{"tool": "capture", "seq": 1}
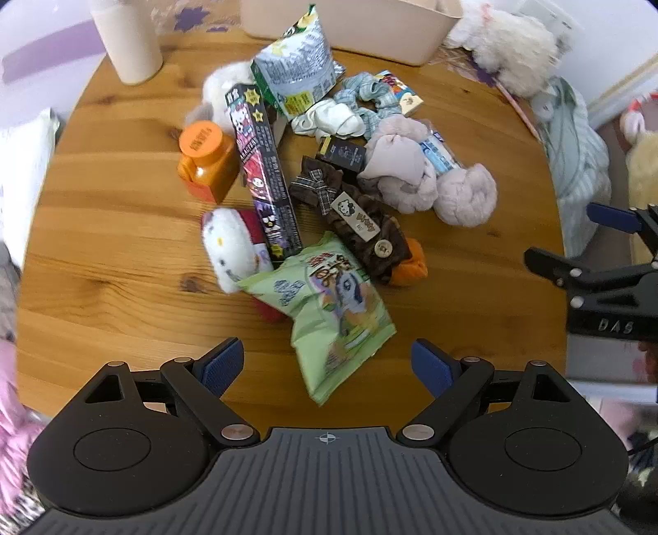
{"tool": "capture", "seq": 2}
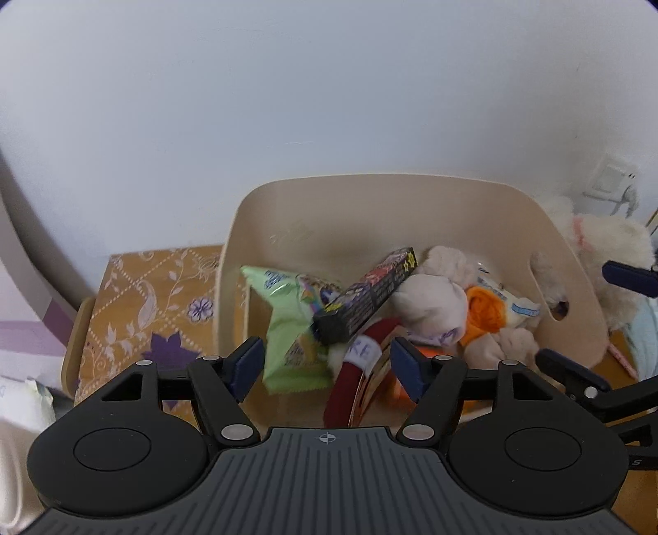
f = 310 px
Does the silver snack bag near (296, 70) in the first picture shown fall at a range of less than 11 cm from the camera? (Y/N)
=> N
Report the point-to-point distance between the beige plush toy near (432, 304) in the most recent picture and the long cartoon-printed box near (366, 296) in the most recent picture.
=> 6.0 cm
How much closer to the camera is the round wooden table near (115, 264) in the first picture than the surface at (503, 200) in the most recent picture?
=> 4.1 cm
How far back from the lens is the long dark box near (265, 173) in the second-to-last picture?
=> 23.4 cm
